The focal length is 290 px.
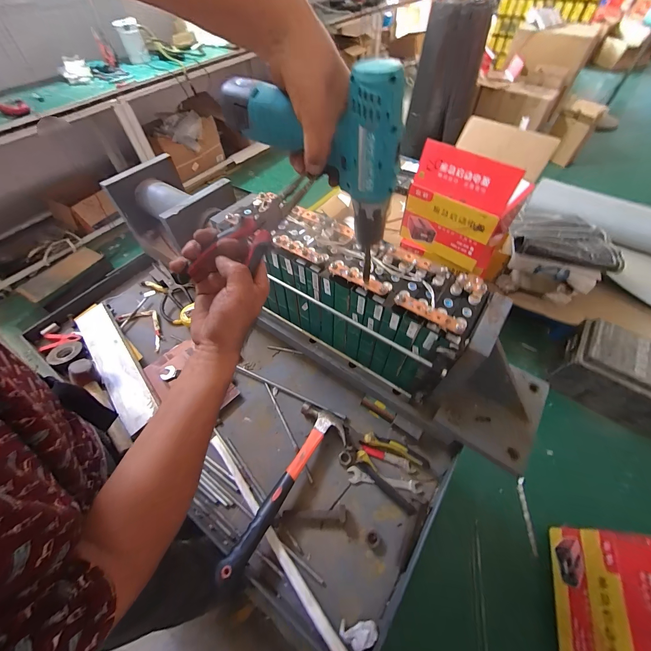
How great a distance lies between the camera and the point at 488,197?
3.201ft

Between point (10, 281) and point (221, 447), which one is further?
point (10, 281)

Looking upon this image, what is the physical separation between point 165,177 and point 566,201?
219.8 cm

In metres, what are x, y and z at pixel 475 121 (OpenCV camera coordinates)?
(0.611, -0.831, 1.173)

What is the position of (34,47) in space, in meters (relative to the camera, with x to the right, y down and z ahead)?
(-1.698, -1.621, 1.679)

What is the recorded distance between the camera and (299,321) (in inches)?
25.98

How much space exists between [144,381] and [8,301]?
1.86m

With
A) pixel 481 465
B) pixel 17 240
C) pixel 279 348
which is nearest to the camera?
pixel 279 348

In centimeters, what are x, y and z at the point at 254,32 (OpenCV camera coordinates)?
(-6.1, -25.0, 24.5)

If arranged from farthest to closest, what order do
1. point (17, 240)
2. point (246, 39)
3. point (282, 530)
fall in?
point (17, 240)
point (282, 530)
point (246, 39)

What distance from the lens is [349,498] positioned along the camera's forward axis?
1.809ft

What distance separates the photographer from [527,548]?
1.03 metres

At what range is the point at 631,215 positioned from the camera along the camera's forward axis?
5.261ft

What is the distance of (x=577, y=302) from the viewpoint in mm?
1437

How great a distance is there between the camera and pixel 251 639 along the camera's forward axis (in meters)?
0.90

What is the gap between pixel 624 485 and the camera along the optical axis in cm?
108.1

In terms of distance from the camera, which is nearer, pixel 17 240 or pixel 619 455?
pixel 619 455

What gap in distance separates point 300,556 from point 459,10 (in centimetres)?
300.1

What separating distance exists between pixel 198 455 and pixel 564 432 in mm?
1555

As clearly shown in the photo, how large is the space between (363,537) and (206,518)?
0.30 meters

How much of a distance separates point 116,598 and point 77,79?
2.63 m

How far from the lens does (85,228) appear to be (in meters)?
2.00

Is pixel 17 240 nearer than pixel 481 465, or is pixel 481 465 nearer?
pixel 481 465
